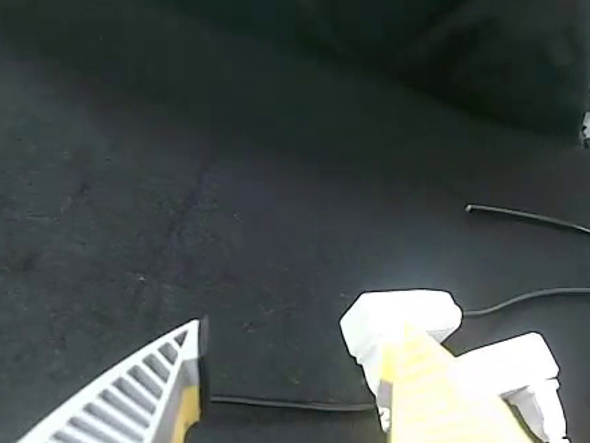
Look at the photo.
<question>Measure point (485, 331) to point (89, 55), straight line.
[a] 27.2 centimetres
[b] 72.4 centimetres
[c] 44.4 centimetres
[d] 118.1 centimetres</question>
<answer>a</answer>
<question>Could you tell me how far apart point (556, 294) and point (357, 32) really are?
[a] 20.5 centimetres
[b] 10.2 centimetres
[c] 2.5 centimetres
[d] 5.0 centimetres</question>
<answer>a</answer>
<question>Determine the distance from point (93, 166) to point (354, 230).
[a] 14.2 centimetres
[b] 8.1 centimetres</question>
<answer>a</answer>
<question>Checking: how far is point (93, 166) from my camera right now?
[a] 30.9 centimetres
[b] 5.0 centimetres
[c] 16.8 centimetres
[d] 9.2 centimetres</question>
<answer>a</answer>
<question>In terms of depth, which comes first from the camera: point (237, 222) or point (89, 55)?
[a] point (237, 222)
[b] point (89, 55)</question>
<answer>a</answer>
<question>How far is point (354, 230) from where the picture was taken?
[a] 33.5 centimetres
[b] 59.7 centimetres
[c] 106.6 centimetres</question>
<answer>a</answer>
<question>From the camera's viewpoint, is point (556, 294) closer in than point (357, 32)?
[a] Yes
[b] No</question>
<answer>a</answer>
